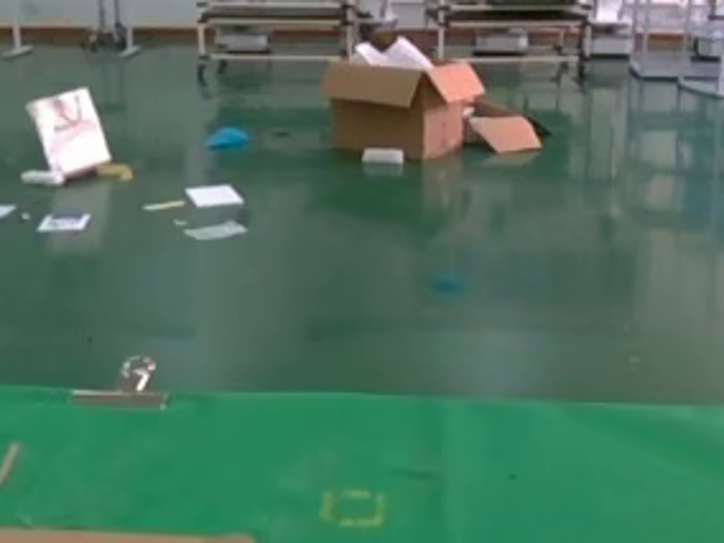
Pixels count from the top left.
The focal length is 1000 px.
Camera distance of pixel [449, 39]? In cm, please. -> 725 cm
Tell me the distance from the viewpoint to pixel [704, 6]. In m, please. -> 6.98 m
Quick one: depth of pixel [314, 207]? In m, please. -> 4.10 m
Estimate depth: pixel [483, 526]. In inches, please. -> 24 in
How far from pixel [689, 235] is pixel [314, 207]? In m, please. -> 1.50 m
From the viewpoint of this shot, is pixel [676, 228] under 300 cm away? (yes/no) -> No
